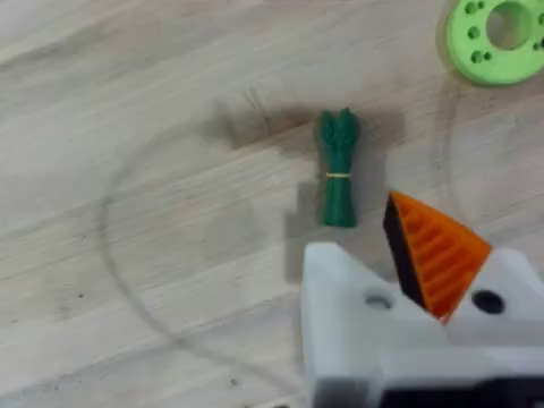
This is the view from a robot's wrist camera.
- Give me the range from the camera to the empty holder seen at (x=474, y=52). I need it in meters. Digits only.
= 0.349
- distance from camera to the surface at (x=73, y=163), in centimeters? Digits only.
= 38.0
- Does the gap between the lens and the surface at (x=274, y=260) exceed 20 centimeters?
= Yes
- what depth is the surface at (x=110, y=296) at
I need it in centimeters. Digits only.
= 37.6
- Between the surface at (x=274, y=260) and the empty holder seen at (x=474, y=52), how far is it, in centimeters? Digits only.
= 24.9
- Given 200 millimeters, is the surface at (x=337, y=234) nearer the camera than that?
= No
